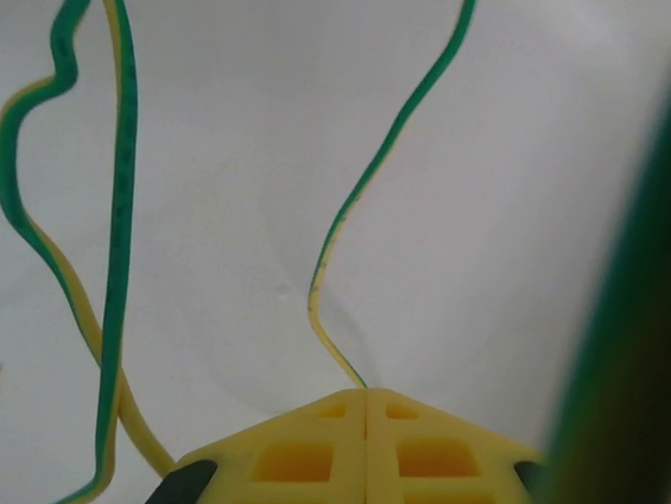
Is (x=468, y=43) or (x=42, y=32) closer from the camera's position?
(x=42, y=32)

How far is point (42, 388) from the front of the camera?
0.508 ft

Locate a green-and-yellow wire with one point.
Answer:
(327,252)

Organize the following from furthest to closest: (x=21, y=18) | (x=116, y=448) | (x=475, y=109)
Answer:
(x=475, y=109), (x=116, y=448), (x=21, y=18)

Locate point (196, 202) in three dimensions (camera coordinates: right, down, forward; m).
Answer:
(-0.047, -0.017, 0.161)

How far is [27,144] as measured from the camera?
0.145 meters

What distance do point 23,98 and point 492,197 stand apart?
169mm

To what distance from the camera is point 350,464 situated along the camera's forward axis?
6.4 centimetres

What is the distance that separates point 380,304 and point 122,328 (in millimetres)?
92

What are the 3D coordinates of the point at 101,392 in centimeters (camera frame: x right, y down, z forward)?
(-7.8, 4.7, 15.9)

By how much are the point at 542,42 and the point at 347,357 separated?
0.153 m

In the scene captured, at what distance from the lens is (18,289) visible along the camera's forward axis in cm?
14.9

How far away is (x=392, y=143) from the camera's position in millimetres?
178

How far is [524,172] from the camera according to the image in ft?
0.638

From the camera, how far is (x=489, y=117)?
7.39 inches

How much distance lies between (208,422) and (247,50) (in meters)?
0.132

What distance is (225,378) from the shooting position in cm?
17.1

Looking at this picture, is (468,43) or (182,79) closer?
(182,79)
